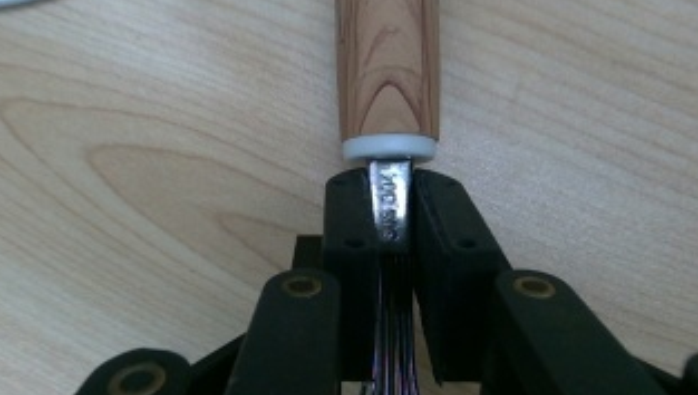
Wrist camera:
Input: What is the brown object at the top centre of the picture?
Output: A wood-look handle
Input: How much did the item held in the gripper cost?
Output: The photo doesn't show its price, so I can't tell.
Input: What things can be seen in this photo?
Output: A black gripper holding a metal utensil with a brown wood-look handle and a white collar, above a light wood-grain surface, with a bit of a pale bluish object at the top left corner.
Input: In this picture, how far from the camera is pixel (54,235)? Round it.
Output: 5 in
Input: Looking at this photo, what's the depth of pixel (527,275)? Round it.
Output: 3 in
